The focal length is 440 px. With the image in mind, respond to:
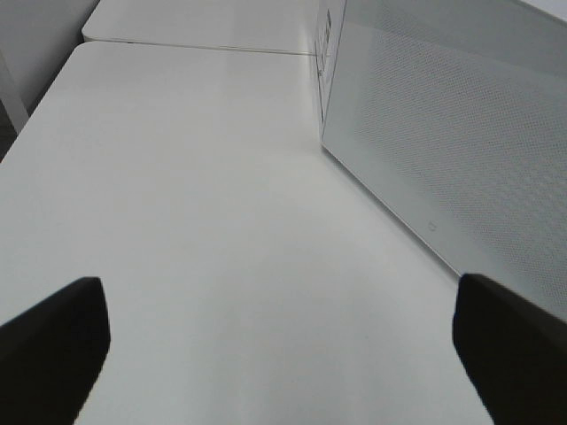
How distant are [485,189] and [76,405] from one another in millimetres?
328

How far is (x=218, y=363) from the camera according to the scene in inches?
13.47

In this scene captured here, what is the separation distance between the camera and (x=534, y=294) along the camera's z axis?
0.343 metres

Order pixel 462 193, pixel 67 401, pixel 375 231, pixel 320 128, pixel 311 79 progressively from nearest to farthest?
pixel 67 401 < pixel 462 193 < pixel 375 231 < pixel 320 128 < pixel 311 79

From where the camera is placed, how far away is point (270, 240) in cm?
43.3

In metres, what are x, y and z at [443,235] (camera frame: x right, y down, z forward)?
(0.150, 0.040, 0.408)

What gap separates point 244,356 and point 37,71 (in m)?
0.496

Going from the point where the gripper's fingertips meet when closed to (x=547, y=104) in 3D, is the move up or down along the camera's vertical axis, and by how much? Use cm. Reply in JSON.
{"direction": "up", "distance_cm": 9.0}

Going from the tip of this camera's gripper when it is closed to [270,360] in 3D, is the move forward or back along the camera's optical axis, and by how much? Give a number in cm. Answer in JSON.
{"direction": "forward", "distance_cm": 22.6}

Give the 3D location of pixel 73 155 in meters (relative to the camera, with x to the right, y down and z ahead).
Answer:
(-0.238, -0.044, 0.504)

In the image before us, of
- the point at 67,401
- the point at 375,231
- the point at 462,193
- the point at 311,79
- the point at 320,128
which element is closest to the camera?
the point at 67,401

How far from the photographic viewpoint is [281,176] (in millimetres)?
499

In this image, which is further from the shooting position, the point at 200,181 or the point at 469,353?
the point at 200,181

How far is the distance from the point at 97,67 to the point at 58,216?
286 millimetres

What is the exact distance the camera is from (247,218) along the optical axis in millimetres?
452

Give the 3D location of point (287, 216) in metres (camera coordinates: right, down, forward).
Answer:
(0.006, 0.024, 0.456)

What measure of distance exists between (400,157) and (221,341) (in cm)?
23.4

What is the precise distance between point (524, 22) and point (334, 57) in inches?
8.18

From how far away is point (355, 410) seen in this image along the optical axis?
0.324m

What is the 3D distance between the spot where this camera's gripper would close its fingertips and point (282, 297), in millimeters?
274

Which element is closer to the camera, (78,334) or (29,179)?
(78,334)

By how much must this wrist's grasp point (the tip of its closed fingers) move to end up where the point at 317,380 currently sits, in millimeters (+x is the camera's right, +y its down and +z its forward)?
(28, 112, 217)

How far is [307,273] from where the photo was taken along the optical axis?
40.8 centimetres

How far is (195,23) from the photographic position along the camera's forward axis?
0.742 metres

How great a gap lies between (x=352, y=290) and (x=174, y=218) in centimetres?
19.0

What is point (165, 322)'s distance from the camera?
0.364m

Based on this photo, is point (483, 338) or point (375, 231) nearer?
point (483, 338)
